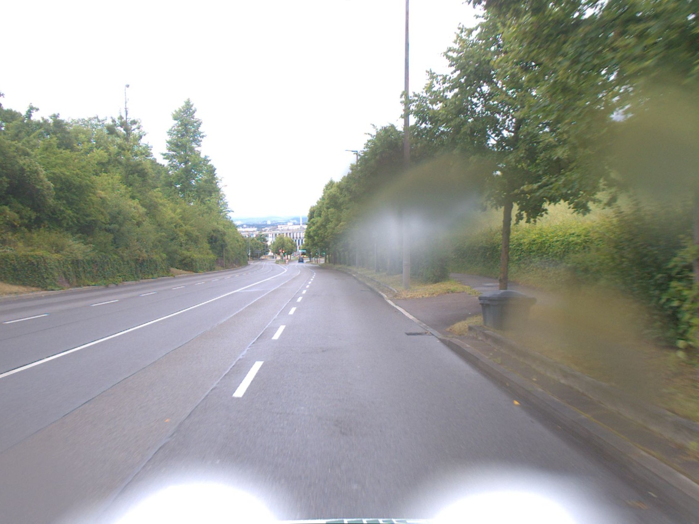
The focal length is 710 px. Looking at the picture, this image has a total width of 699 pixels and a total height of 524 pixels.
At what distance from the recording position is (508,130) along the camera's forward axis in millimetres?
14455

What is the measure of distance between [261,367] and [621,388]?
16.5ft

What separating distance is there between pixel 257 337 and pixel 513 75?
291 inches

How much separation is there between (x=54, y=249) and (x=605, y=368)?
27.1 meters

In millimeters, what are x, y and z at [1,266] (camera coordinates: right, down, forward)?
(-13542, 154, 27382)

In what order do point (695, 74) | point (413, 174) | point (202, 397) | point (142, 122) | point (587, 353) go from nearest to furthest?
point (695, 74) < point (202, 397) < point (587, 353) < point (413, 174) < point (142, 122)

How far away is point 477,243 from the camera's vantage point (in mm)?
36718

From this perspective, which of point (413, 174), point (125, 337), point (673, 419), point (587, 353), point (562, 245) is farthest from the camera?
point (413, 174)

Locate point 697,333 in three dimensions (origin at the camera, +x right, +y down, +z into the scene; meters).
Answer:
(3.46, 0.68, 7.05)

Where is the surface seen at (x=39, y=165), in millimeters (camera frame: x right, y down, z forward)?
(-13395, -3952, 30323)

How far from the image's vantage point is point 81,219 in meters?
34.2

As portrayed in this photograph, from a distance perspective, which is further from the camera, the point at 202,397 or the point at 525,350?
the point at 525,350

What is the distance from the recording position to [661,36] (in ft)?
17.0

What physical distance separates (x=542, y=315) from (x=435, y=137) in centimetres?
424

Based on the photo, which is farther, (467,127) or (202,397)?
(467,127)

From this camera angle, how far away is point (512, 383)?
866 centimetres

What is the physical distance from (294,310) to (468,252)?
20526mm

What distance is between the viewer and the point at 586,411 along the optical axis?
257 inches

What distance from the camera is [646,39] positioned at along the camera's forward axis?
5.25 meters

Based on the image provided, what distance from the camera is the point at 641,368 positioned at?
7641 millimetres

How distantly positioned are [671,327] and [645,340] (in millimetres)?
538

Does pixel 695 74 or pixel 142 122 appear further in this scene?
pixel 142 122

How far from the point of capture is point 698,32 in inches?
193
